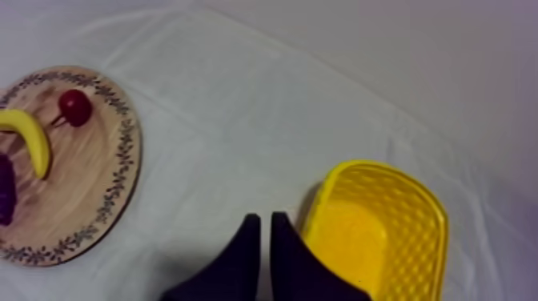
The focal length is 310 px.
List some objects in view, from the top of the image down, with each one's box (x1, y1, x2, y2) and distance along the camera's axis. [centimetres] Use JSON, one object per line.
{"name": "round wooden plate", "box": [0, 66, 141, 267], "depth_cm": 34.7}
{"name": "red toy cherry", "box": [51, 90, 93, 127], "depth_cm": 34.3}
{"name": "yellow toy banana", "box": [0, 110, 50, 179], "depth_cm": 31.3}
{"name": "yellow plastic basket", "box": [302, 161, 448, 301], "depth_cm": 41.5}

